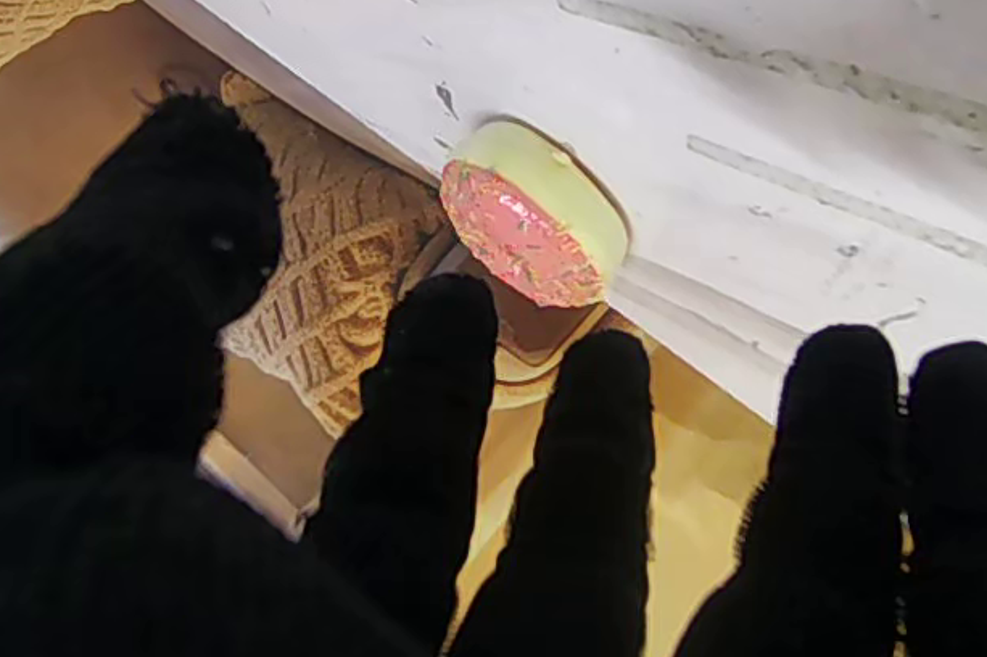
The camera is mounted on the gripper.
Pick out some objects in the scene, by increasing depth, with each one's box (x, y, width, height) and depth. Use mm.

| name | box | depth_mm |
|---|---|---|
| pink frosted donut | [441, 161, 166, 147] | 330 |
| tan knitted pillow | [222, 74, 227, 362] | 587 |

